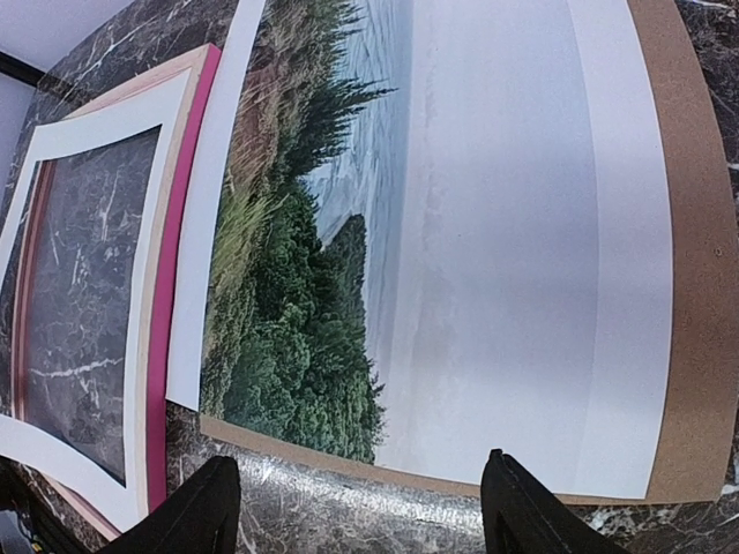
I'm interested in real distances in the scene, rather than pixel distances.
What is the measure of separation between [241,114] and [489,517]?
27.0 cm

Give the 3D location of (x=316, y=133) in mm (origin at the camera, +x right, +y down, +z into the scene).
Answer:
(-25, -87, 226)

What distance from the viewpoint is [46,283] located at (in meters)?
0.37

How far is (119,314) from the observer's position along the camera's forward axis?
291 millimetres

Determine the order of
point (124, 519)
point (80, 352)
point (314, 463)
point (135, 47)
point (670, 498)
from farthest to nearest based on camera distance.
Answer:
point (135, 47), point (80, 352), point (124, 519), point (314, 463), point (670, 498)

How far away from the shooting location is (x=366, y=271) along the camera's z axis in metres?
0.20

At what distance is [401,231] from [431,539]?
161mm

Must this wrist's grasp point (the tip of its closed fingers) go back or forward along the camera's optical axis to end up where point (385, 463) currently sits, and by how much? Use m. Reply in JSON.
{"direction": "forward", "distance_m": 0.090}

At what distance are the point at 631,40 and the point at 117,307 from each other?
0.41 metres

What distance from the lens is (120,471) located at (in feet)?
0.90

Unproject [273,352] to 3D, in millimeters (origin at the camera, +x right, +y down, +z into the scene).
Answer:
(-49, 42, 218)

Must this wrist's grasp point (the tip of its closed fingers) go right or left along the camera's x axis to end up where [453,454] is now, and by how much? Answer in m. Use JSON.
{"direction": "right", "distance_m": 0.044}

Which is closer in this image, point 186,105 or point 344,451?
point 344,451

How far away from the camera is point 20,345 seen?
0.38 m

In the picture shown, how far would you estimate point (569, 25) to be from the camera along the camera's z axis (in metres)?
0.17

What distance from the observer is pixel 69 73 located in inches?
17.97

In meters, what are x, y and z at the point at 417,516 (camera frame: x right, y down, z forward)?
(0.030, 0.122, 0.176)

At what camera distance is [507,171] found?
17.9cm

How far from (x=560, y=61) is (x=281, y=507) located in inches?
11.81

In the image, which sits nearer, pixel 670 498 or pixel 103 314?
pixel 670 498

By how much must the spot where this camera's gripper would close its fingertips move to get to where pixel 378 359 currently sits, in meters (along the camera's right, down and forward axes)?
(0.009, -0.012, 0.099)

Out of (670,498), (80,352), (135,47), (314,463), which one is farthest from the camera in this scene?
(135,47)

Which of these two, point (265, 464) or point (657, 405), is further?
point (265, 464)

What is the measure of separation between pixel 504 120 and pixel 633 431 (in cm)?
16.2

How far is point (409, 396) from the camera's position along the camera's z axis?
18.4 centimetres

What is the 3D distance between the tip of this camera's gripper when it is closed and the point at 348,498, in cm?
12.0

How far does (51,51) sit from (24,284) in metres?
0.48
